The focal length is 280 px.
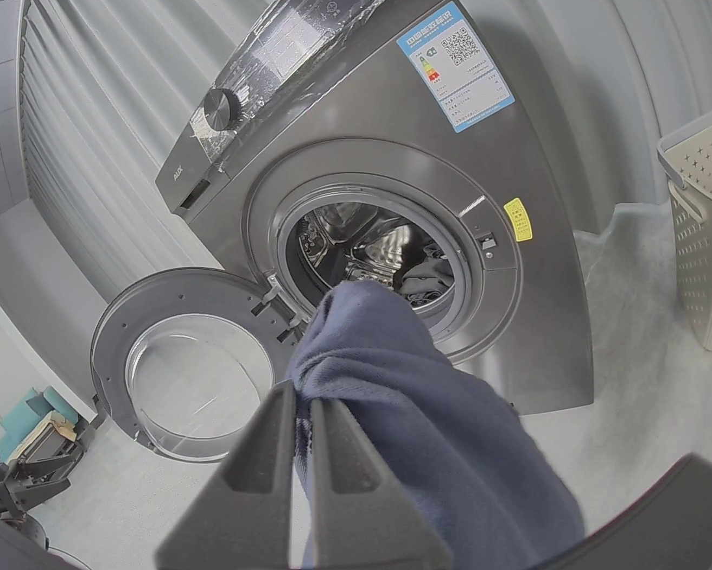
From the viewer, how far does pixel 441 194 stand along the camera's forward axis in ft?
1.065

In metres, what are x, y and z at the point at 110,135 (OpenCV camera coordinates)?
(-1.313, -0.782, 1.010)

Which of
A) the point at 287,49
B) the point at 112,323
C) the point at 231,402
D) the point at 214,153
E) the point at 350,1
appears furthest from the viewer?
the point at 231,402

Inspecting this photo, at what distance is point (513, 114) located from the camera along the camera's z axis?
0.232 m

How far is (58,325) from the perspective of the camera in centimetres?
231.7

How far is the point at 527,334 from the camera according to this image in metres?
0.417

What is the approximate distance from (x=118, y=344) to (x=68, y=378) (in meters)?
3.233

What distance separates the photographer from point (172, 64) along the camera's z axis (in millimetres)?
703

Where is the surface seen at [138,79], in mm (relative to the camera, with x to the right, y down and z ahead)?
(-908, -867, 762)

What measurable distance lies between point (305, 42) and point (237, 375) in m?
0.566

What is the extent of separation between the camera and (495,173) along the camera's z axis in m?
0.280

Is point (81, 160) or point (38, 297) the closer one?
point (81, 160)

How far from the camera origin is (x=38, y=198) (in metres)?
2.037

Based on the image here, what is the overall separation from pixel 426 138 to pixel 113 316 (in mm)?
585

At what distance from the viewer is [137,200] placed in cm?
128.1

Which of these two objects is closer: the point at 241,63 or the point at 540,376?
the point at 241,63

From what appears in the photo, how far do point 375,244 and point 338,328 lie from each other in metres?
0.716

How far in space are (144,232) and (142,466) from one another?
1.500 meters

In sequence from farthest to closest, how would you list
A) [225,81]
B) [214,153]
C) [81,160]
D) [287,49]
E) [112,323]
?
[81,160] > [112,323] > [214,153] > [225,81] > [287,49]

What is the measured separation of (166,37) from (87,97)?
83.4 cm

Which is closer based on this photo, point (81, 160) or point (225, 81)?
point (225, 81)

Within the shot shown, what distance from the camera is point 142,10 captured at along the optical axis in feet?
1.799

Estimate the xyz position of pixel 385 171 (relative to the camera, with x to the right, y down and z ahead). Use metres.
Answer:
(0.039, -0.135, 0.327)
